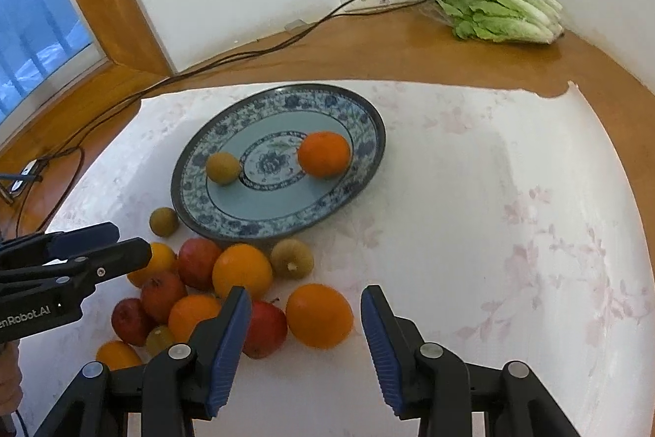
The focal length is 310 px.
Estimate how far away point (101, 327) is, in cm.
18.9
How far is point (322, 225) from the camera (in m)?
0.201
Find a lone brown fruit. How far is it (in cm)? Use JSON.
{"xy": [163, 223], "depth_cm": 21.6}
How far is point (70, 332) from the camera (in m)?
0.192
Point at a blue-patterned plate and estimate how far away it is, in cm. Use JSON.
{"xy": [357, 115], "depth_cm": 24.1}
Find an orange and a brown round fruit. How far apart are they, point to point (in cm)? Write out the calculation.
Orange: pixel (324, 153), depth ~ 19.7 cm
Brown round fruit: pixel (223, 168), depth ~ 22.6 cm
Gap in the image plane ~ 7.6 cm
Depth gap = 22.6 - 19.7 = 2.9 cm
Total distance = sqrt(gap in the image plane**2 + depth gap**2) = sqrt(7.6**2 + 2.9**2) = 8.1 cm
